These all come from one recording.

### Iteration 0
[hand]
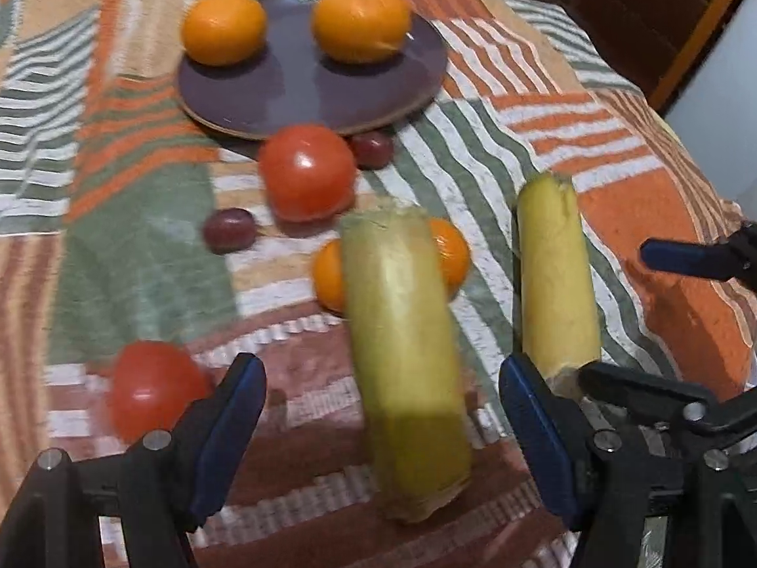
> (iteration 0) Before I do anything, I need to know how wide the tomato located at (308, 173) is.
1.7in

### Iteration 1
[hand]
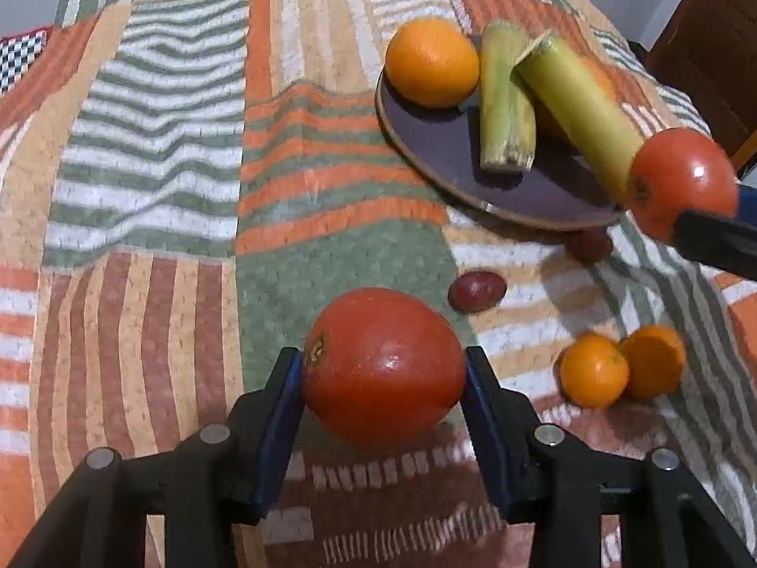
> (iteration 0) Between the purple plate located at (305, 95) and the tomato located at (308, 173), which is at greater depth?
the purple plate
